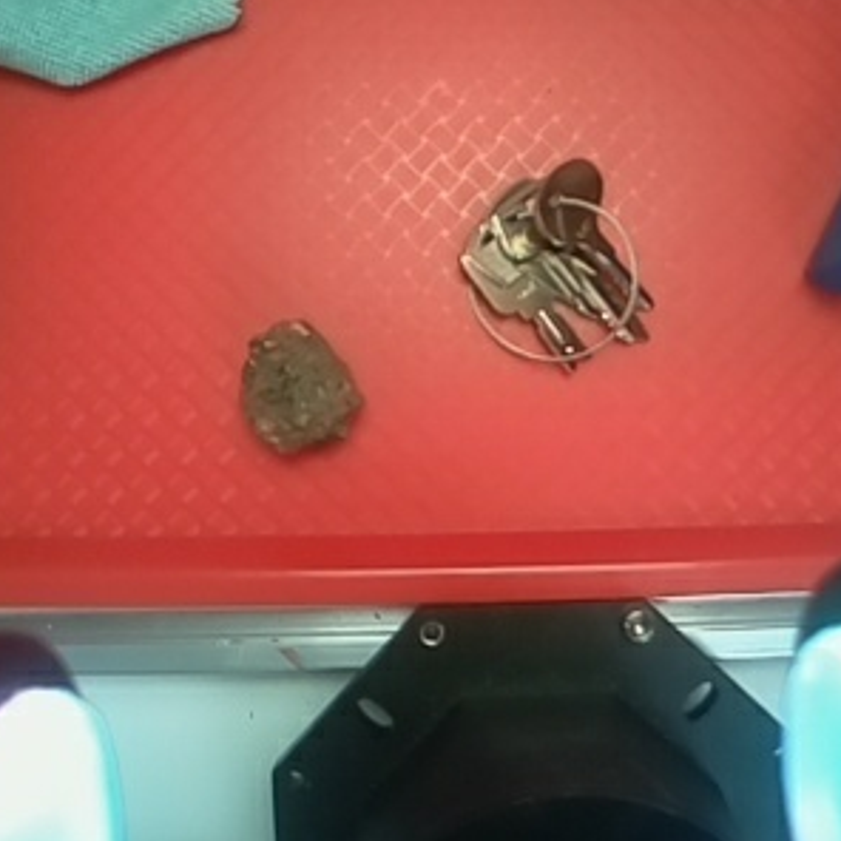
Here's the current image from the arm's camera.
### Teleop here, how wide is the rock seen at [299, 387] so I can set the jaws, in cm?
Looks like 3.1 centimeters.

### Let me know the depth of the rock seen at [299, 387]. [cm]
Close to 26.0 centimeters.

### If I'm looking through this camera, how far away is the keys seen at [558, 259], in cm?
28.1 centimeters.

